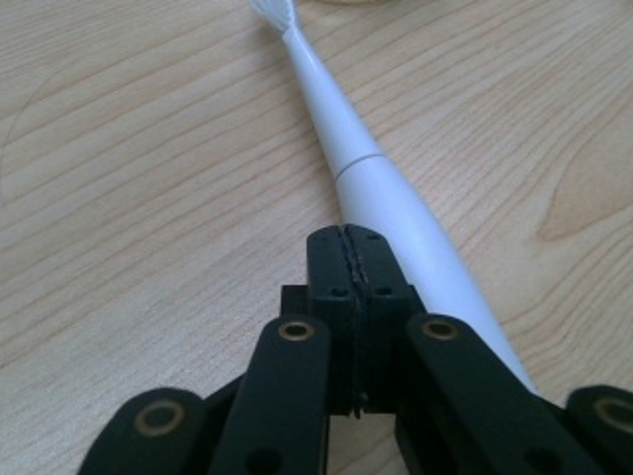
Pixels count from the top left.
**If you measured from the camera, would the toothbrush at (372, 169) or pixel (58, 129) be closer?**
The toothbrush at (372, 169)

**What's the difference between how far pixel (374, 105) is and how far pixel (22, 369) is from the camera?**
1.7 inches

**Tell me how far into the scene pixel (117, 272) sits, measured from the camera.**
4.6 inches

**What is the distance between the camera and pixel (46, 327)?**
4.3 inches

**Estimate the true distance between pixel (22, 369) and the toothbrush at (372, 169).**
4.0 inches

